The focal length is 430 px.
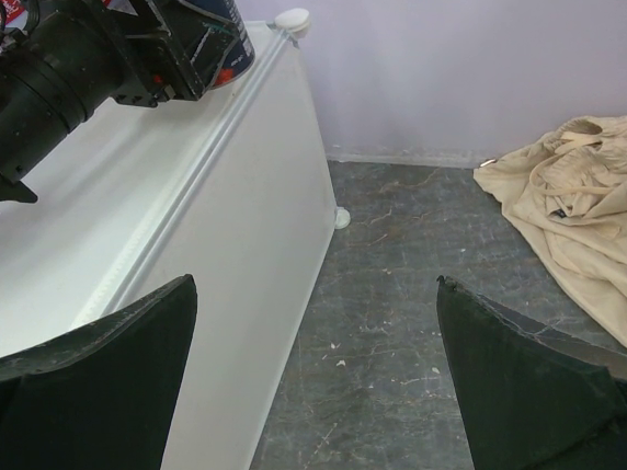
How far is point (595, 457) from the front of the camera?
0.065 meters

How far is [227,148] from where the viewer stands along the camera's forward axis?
0.338m

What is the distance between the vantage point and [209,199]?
0.327 meters

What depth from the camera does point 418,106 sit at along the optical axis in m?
0.625

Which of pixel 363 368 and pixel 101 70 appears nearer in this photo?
pixel 101 70

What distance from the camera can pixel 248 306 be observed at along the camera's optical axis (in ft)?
1.342

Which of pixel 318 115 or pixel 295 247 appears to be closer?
pixel 295 247

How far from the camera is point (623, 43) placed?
489 millimetres

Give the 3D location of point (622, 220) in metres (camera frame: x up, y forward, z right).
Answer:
(0.018, 0.531, 0.391)

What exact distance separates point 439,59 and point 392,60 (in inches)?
2.38

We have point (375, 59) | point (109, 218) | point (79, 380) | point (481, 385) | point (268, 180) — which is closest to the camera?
point (79, 380)

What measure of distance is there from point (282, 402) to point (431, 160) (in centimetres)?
43.4

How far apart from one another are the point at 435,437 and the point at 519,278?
0.229 metres

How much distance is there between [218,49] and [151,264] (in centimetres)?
17.9

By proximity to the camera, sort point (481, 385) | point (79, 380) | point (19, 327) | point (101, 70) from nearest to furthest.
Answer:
point (79, 380), point (481, 385), point (19, 327), point (101, 70)

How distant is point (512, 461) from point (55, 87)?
0.296 meters

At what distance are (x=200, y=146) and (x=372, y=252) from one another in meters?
0.345

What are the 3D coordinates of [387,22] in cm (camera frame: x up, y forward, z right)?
(26.9, 54.1, 9.4)

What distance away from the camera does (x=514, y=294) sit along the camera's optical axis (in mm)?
531

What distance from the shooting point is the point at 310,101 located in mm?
485

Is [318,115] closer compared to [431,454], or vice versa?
[431,454]

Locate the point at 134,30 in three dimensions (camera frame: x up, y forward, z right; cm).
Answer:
(13.4, 28.1, -11.7)

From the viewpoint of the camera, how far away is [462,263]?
1.881 ft
